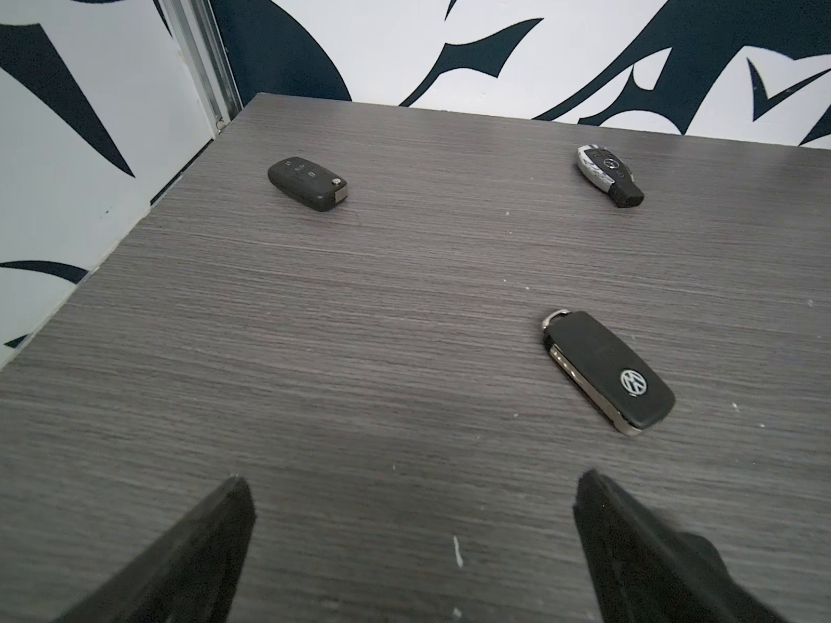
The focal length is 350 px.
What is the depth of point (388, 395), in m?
0.183
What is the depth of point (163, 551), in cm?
6.8
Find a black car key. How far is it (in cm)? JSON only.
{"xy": [607, 370], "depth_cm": 17.9}
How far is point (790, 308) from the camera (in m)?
0.231
